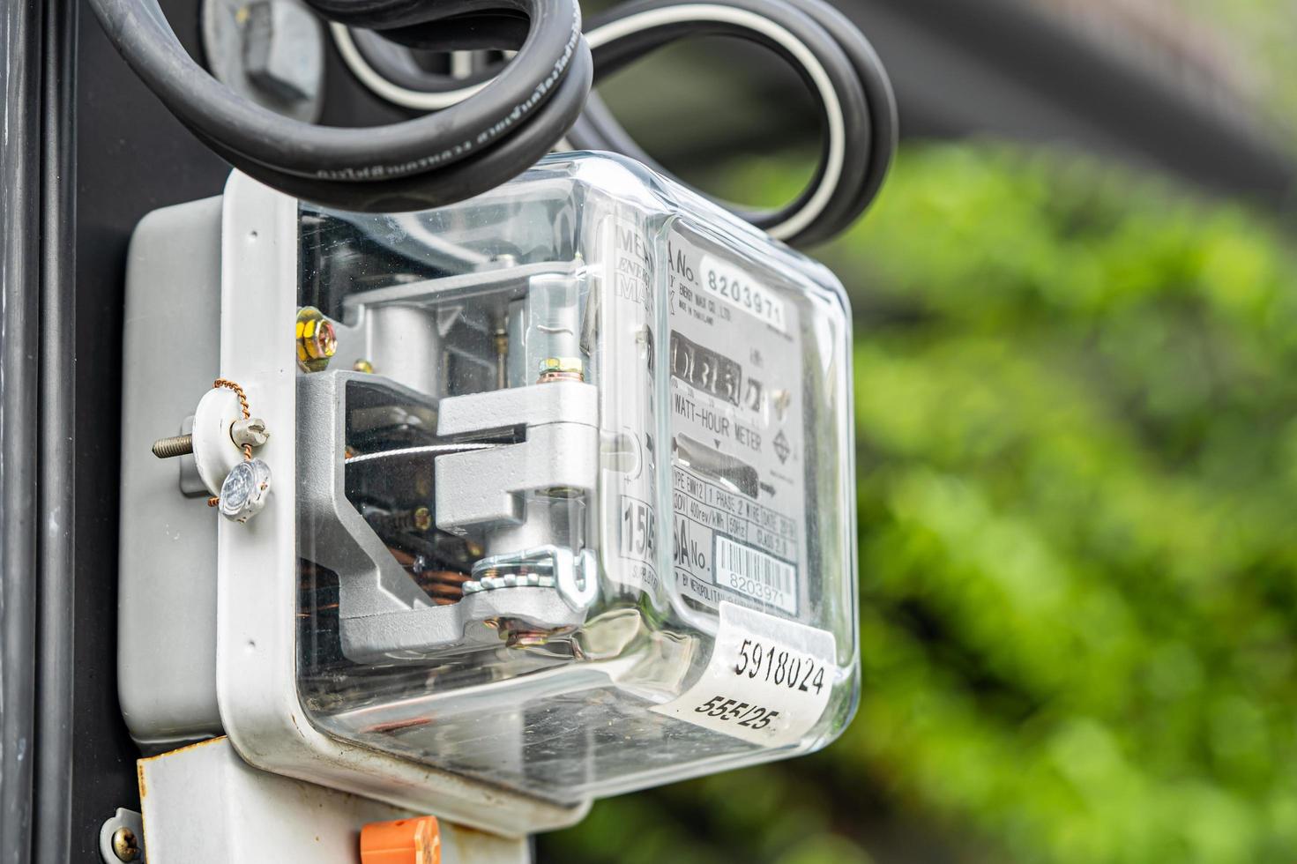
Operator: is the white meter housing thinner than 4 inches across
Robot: nope
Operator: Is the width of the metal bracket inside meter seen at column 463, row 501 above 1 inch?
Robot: yep
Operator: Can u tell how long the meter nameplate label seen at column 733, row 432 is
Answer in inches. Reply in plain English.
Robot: The span of the meter nameplate label seen at column 733, row 432 along its longest direction is 3.2 inches.
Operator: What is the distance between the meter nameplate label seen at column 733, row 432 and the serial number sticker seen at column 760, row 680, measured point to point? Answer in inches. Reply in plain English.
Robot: Straight-line distance, the meter nameplate label seen at column 733, row 432 to the serial number sticker seen at column 760, row 680: 2.2 inches.
